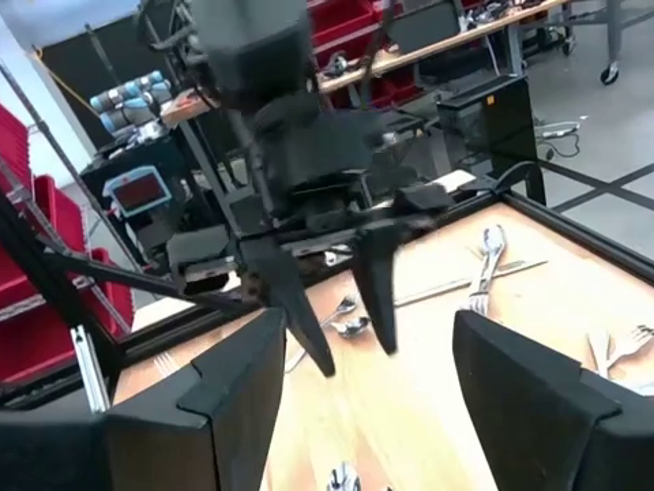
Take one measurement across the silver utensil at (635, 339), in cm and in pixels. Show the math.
Actual span ≈ 6.1 cm
Edge pixels: (606, 361), (652, 328)
Span in pixels = √((652 − 606)² + (361 − 328)²) = 57 px
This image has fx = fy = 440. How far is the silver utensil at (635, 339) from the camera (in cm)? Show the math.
Depth = focal length × actual span / span in pixels = 440 × 6.1 / 57 = 47.1 cm
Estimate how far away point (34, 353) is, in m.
1.664
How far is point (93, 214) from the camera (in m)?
2.355
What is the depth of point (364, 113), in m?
0.247
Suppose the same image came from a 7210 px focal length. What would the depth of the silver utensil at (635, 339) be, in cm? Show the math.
Depth = focal length × actual span / span in pixels = 7210 × 6.1 / 57 = 771.6 cm
